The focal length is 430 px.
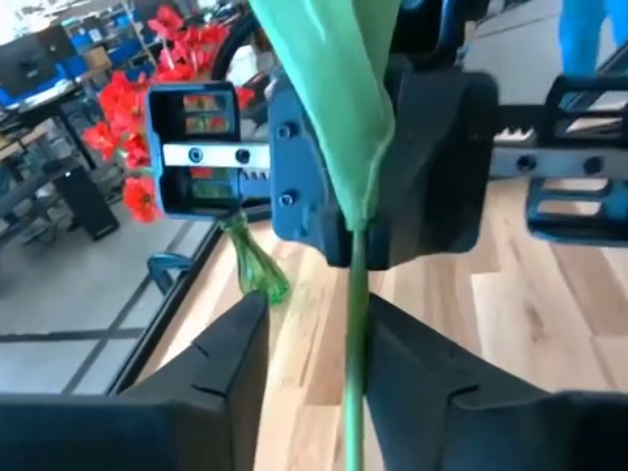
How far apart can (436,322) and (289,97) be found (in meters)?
0.39

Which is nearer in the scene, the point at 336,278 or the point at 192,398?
the point at 192,398

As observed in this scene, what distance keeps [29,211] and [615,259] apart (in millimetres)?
4088

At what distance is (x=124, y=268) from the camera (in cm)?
280.1

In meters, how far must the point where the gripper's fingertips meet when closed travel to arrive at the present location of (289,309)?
0.46

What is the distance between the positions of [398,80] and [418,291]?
0.41 m

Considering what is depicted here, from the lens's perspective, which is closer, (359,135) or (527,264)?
(359,135)

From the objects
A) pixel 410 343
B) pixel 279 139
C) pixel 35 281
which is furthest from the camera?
pixel 35 281

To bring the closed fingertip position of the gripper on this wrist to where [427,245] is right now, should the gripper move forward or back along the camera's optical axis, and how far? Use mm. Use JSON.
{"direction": "forward", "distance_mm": 34}

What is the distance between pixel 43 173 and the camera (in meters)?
3.31

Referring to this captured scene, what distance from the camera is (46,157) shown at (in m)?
3.40

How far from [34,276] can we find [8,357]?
0.99m

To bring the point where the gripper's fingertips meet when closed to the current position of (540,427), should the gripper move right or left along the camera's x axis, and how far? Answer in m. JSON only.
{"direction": "right", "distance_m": 0.023}

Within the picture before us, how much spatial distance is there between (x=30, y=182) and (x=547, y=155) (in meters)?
3.94

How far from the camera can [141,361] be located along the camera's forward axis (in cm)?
55.2

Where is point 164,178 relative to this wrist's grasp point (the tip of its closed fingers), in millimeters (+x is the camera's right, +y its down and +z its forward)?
(-64, -44, 66)

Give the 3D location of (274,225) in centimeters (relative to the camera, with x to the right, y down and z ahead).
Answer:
(-1.5, -0.4, 15.9)

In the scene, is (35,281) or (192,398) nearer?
(192,398)

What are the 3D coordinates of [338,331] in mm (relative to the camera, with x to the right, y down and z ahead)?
(27, 114, 505)

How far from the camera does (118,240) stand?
3.23 metres

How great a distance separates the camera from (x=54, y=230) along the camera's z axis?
12.272 ft

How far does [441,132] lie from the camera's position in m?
0.13

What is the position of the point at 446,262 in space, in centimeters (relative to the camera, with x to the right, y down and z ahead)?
(16.7, 3.4, 55.3)

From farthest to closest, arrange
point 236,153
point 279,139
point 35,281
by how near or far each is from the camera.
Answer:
1. point 35,281
2. point 236,153
3. point 279,139

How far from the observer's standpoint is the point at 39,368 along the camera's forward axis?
2142mm

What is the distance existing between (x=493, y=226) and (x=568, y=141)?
0.45 m

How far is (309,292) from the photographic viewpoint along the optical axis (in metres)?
0.58
